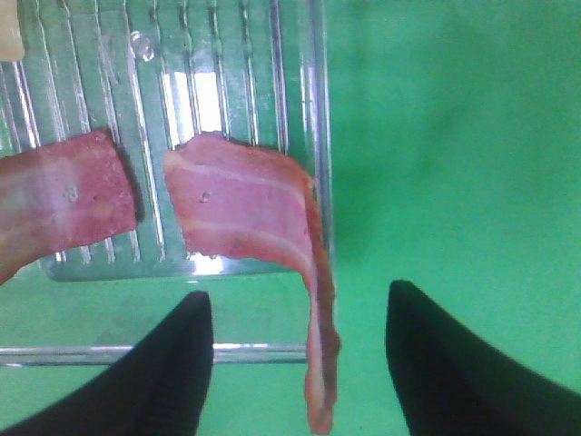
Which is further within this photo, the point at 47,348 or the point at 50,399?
the point at 50,399

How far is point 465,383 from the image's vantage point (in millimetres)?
73

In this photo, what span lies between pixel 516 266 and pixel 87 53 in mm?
187

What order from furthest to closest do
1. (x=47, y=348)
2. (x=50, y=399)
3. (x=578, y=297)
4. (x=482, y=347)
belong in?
(x=50, y=399) → (x=578, y=297) → (x=47, y=348) → (x=482, y=347)

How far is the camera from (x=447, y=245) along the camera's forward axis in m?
0.185

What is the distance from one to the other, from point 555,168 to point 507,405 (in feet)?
0.444

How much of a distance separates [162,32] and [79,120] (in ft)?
0.157

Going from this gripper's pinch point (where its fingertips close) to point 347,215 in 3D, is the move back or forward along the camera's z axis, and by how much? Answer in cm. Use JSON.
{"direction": "forward", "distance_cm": 6.4}

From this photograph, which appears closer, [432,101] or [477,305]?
[432,101]

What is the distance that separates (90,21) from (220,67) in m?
0.050

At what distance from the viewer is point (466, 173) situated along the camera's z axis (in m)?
0.176

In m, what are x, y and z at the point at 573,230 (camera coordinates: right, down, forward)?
(0.111, 0.011, 0.180)

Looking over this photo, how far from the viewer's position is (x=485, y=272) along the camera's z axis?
0.187 meters

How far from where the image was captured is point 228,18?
16.5 centimetres

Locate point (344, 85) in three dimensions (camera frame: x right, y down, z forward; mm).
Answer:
(20, -43, 170)

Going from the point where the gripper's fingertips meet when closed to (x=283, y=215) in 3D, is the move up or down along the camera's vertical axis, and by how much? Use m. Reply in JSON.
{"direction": "up", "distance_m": 0.026}

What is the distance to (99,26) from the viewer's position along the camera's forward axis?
0.169 m

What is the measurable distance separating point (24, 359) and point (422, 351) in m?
0.136

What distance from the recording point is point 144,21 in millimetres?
167

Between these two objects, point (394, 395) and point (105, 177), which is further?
point (394, 395)

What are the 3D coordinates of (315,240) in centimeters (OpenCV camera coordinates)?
(0.7, 1.1, 12.8)

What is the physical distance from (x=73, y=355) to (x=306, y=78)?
0.127m

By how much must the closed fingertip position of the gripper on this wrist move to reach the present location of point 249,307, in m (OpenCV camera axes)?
(-0.018, 0.015, 0.077)

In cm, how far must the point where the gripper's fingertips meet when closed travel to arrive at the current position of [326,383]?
1.9

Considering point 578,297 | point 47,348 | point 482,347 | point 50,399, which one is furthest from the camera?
point 50,399

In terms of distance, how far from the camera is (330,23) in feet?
0.540

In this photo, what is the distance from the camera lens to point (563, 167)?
0.569ft
